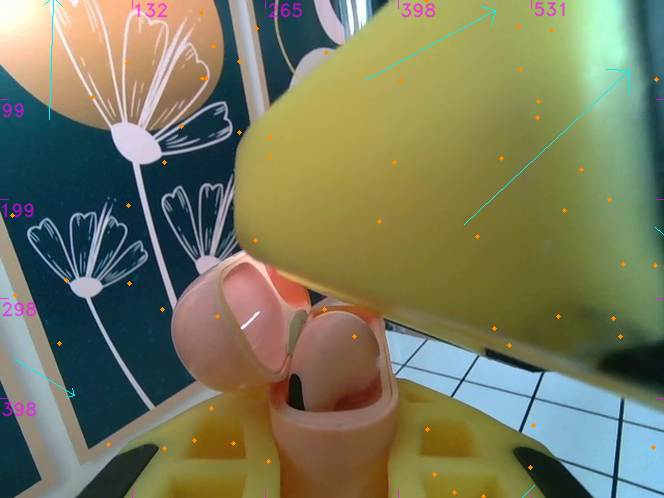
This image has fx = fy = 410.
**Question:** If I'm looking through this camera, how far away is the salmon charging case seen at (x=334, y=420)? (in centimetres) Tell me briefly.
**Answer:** That's 6.0 cm.

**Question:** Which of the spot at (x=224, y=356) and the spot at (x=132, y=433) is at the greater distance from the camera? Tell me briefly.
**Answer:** Looks like the spot at (x=132, y=433).

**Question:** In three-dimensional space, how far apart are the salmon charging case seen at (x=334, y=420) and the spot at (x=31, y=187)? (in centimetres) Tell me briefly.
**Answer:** Roughly 42.2 cm in a straight line.

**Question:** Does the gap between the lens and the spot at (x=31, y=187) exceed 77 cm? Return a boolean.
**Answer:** false

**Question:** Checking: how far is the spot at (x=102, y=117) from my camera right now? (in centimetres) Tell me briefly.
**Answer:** 41.5 cm, roughly.

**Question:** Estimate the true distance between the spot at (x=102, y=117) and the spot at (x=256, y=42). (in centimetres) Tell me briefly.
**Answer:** They're about 25.3 cm apart.

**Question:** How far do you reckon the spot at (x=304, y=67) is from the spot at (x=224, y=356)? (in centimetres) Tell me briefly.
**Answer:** ~66.1 cm

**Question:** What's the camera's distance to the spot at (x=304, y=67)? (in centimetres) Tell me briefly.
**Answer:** That's 64.6 cm.

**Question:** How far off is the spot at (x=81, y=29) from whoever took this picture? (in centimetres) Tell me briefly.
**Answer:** Roughly 39.5 cm.

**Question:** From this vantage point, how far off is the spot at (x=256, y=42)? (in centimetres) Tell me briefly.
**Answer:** I'd say 56.7 cm.

